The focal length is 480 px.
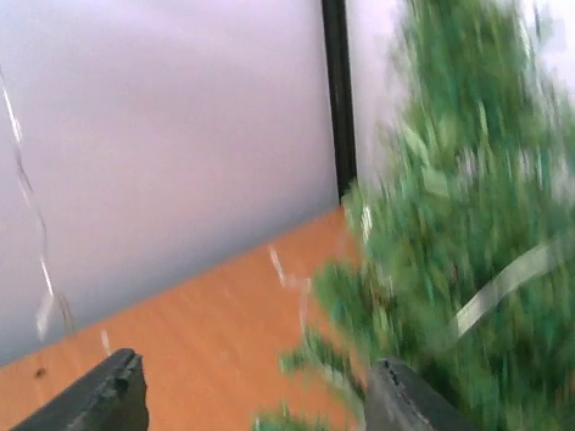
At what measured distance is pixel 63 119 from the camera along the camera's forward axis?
0.617 m

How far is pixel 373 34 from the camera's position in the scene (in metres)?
0.754

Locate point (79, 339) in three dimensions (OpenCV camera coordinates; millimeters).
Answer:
(-299, 178, 666)

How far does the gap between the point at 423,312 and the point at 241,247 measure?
69.2 cm

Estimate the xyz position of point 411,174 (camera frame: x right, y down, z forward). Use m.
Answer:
(0.051, -0.017, 0.200)

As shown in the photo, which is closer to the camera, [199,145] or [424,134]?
[424,134]

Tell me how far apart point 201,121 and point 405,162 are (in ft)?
1.902

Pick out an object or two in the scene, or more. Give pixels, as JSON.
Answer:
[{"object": "silvery strand", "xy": [512, 275]}]

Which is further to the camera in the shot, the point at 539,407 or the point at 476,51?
the point at 539,407

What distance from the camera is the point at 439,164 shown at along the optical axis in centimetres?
19.2

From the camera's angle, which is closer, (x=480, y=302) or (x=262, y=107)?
(x=480, y=302)

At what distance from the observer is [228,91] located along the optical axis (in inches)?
29.38

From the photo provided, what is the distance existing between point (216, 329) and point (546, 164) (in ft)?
1.794

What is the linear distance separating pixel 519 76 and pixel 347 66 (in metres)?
0.697

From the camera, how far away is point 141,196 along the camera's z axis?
72.5 cm

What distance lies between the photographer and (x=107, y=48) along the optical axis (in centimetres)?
61.6

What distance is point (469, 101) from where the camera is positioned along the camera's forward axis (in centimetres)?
17.7

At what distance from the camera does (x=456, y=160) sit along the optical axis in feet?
0.616
